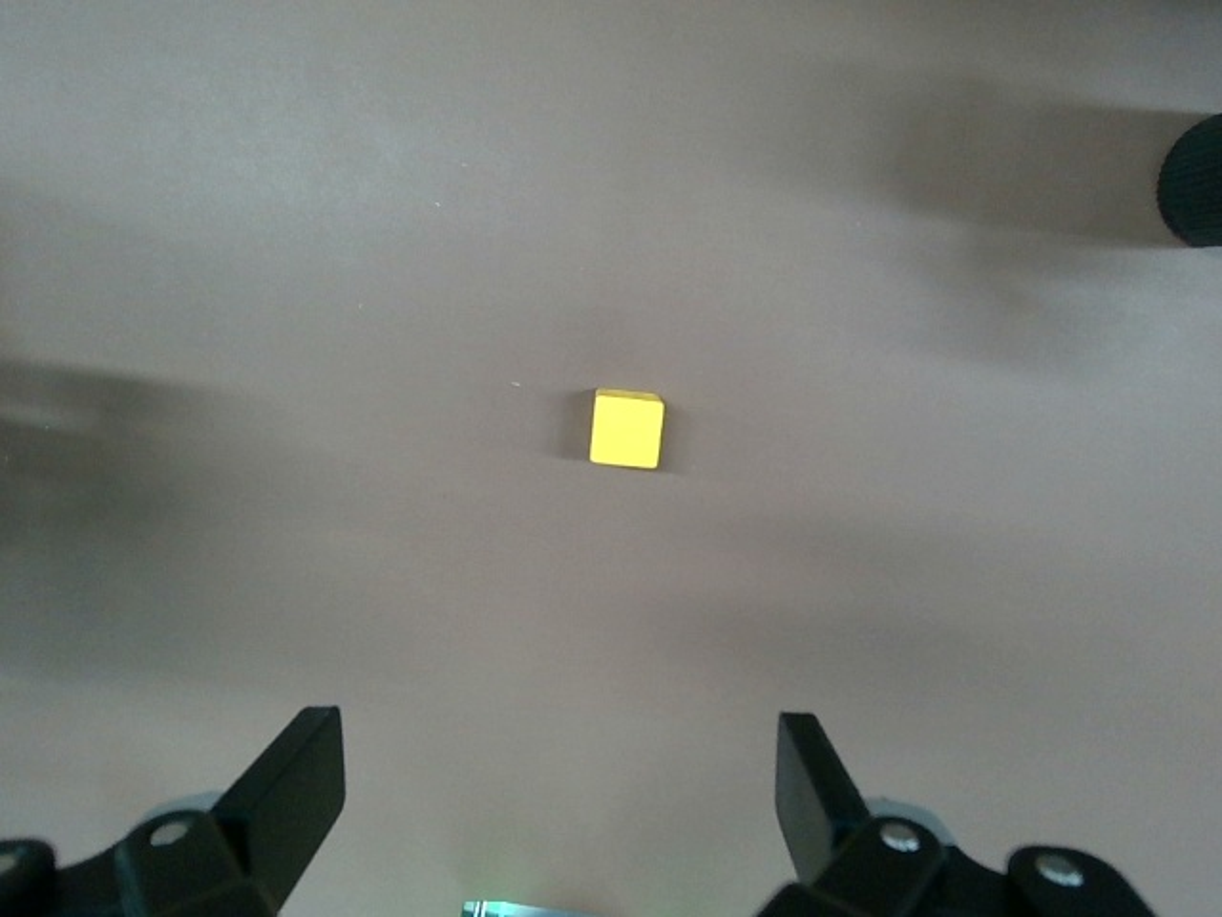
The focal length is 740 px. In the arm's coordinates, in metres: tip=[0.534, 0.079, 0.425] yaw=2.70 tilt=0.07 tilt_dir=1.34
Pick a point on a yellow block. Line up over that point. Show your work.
Yellow block: at (625, 438)
Where the gripper would land: (588, 440)
Gap right in the image ≈ 0.027 m
Gap up in the image ≈ 0.008 m
Image right, in the arm's axes = (cos(yaw), sin(yaw)) = (cos(2.70), sin(2.70)) = (-0.904, 0.427)
Image up, in the arm's axes = (-sin(yaw), cos(yaw)) = (-0.427, -0.904)
Move = gap right * image right + gap up * image up = 0.027 * (-0.904, 0.427) + 0.008 * (-0.427, -0.904) = (-0.028, 0.004) m
Goal = tip + move = (0.534, 0.079) + (-0.028, 0.004) = (0.506, 0.083) m
Distance to move = sqrt((-0.028)^2 + 0.004^2) = 0.028 m
Lined up to begin with (within 0.02 m)? 0.028 >= 0.02, so no
